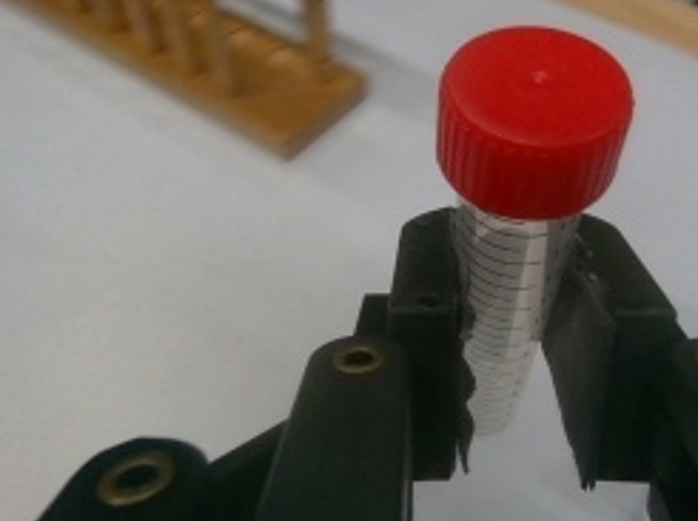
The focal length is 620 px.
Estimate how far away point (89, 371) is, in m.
0.235
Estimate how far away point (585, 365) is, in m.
0.082
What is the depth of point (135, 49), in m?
0.336
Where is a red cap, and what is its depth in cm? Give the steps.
Position in the image: (534, 86)
Opposite edges: (440, 123), (628, 123)
Size in the image = 628 - 440 = 188 px
True size ≈ 1.6 cm
Distance from the camera = focal length · true size / size in the image = 620 · 1.6 / 188 = 5.3 cm
